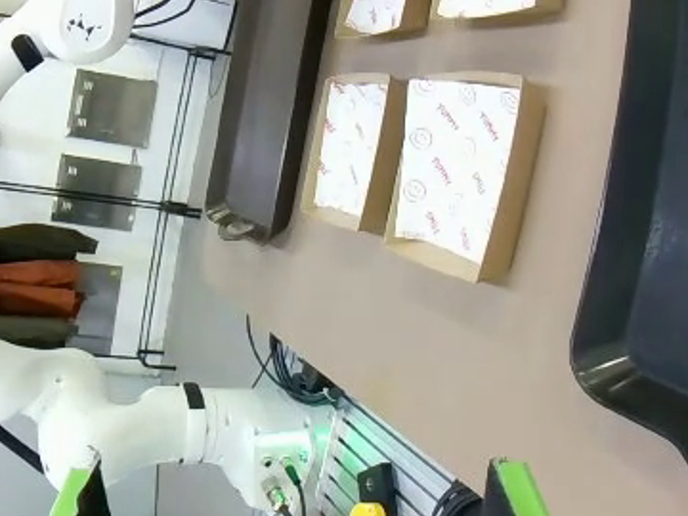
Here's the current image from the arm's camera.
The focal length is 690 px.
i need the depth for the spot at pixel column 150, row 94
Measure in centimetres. 394.6 cm
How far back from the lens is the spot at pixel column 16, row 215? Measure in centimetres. 370.1 cm
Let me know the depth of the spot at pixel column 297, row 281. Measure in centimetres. 78.0 cm
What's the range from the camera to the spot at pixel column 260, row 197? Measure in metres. 0.899 m
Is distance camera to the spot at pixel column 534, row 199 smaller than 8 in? nope
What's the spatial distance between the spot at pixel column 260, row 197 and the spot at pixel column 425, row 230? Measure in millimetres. 387 mm
